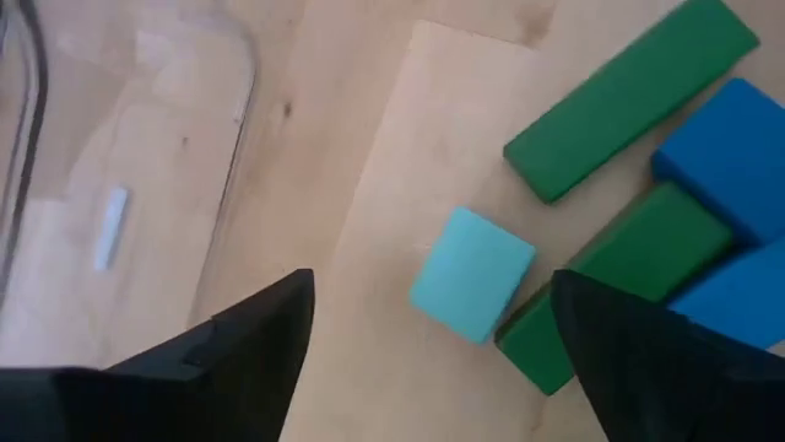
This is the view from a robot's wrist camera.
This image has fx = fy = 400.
1. To swap the places of the small teal block at column 472, row 273 and the green bar, which way in the image must the small teal block at column 472, row 273 move, right or left?
Options: left | right
right
2. If the green bar got shoved away from the small teal block at column 472, row 273, would it move to the right from the camera's view?
Options: no | yes
yes
3. Cropping away the half of the image without the blue block at column 736, row 147, which half would be kept, left or right?
Options: left | right
right
